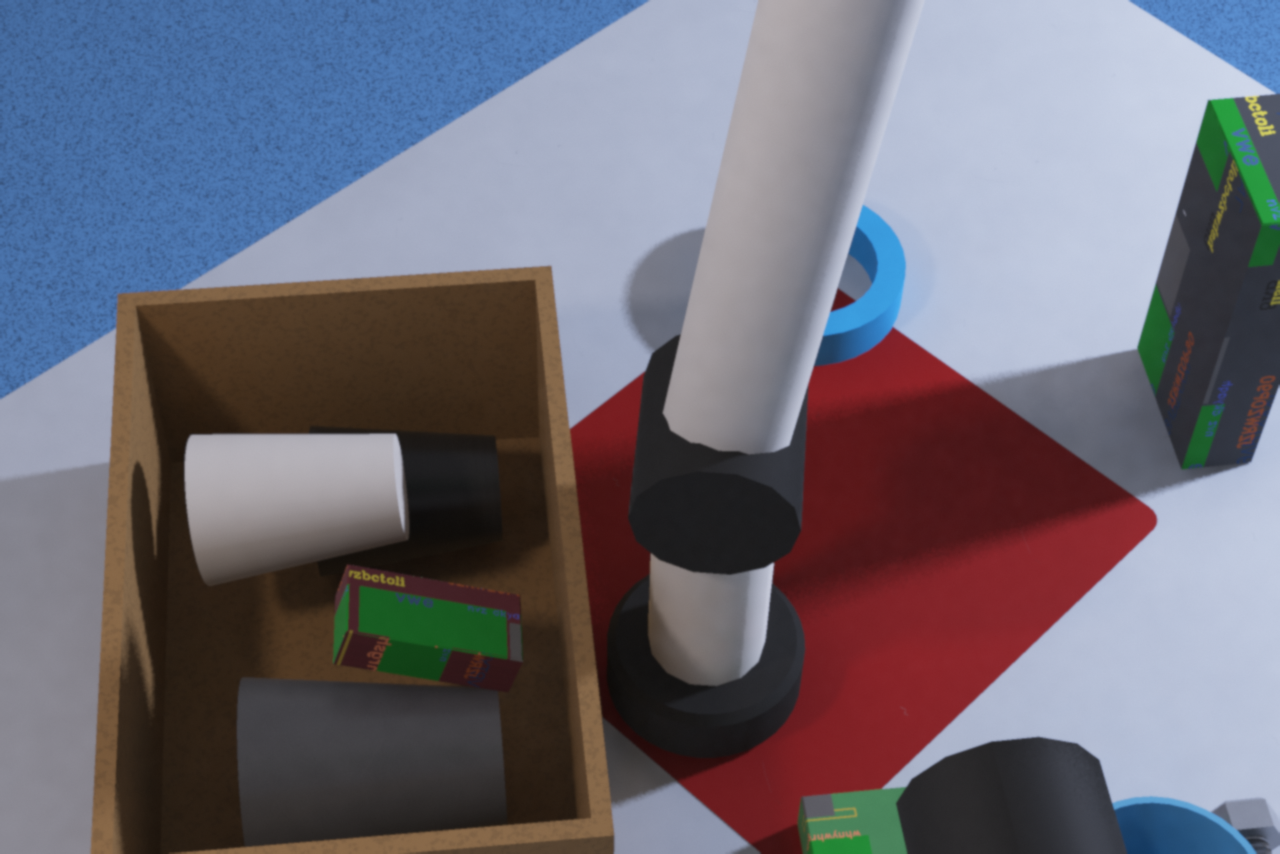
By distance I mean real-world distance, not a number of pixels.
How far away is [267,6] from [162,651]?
1524 mm

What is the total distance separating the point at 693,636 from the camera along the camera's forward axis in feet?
3.29

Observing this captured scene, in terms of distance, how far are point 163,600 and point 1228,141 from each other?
537 mm

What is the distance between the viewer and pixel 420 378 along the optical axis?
111.6 centimetres

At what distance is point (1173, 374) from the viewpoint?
1.16 meters

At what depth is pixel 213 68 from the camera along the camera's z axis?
2.41 m

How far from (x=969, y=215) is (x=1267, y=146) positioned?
0.24 metres

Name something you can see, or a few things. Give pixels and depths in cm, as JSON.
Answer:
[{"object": "cup", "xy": [291, 499], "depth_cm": 99.5}]

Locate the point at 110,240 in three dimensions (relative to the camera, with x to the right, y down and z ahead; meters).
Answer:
(-0.518, -0.182, 2.253)

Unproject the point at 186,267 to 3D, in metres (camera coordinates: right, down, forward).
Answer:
(-0.439, -0.155, 2.233)

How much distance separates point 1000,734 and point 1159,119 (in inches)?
16.92

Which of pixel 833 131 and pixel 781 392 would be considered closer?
pixel 833 131

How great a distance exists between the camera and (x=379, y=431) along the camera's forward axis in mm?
1082

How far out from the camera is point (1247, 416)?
3.709 ft

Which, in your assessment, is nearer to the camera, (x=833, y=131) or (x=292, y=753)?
(x=833, y=131)

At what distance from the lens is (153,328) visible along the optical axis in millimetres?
1068

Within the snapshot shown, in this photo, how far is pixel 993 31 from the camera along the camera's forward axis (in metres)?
1.36

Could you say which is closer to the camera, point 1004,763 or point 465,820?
point 1004,763
